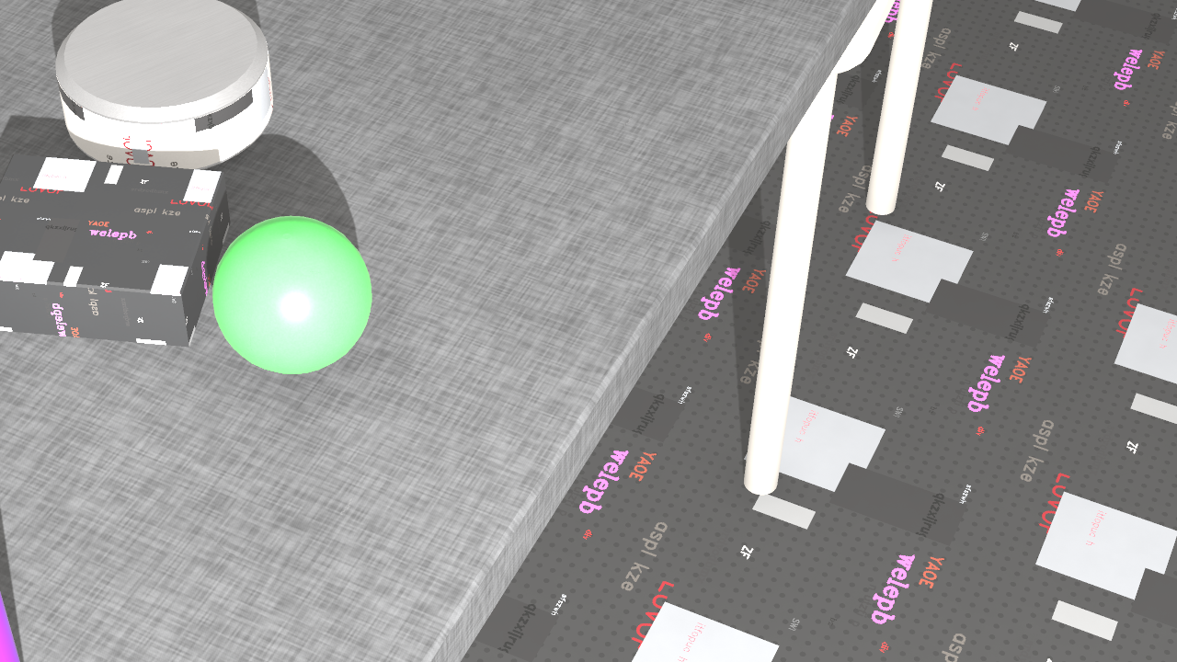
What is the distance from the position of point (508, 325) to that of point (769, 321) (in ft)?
2.601

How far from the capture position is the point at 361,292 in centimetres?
71.3

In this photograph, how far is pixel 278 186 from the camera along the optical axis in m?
0.809

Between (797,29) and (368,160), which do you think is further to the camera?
(797,29)

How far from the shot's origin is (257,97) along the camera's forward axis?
2.662ft

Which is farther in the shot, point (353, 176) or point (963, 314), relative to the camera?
point (963, 314)

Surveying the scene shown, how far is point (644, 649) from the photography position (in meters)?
1.549

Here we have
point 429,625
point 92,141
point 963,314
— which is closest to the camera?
point 429,625

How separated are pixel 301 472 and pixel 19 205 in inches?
6.21

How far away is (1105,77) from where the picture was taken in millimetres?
2084

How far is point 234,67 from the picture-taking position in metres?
0.806

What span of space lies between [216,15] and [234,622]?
0.289 metres

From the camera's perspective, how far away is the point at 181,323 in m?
0.733

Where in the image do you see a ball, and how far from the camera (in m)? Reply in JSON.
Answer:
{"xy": [291, 294], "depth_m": 0.695}

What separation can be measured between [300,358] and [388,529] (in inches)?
2.77

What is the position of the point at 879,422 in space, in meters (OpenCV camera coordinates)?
(0.250, 0.078, 1.726)

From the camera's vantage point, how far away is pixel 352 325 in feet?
2.332

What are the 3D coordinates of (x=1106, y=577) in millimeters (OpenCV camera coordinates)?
(415, 198, 1613)
